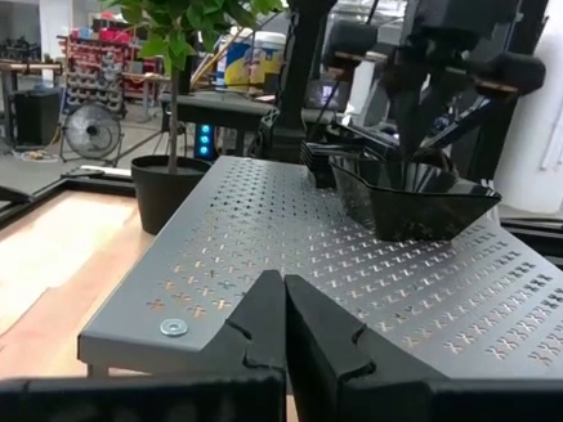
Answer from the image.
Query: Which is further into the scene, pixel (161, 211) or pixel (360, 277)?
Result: Pixel (161, 211) is the more distant one.
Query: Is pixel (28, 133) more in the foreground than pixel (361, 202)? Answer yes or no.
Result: no
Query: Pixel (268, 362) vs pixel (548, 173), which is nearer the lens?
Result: Pixel (268, 362) is closest.
